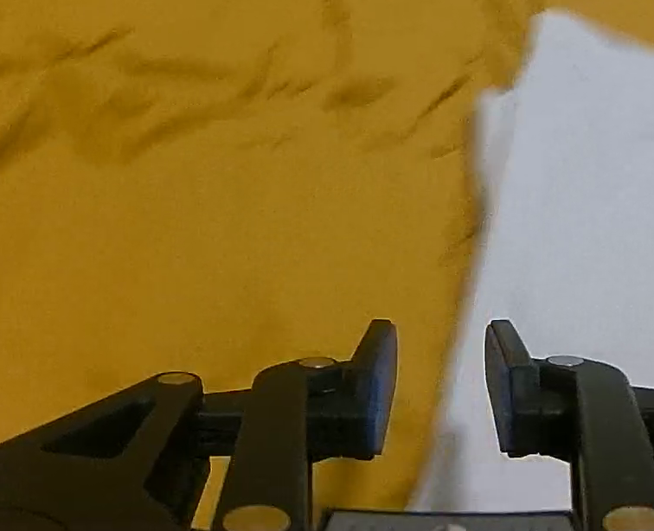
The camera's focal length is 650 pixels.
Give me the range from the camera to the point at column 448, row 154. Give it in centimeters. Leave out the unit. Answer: 28.9
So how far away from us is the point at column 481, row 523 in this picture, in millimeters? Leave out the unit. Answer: 64
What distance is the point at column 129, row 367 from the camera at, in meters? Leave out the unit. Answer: 0.215
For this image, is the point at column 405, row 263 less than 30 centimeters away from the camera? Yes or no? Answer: Yes
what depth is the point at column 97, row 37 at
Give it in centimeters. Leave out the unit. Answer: 29.6
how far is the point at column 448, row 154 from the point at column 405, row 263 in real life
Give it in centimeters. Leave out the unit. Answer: 6.7
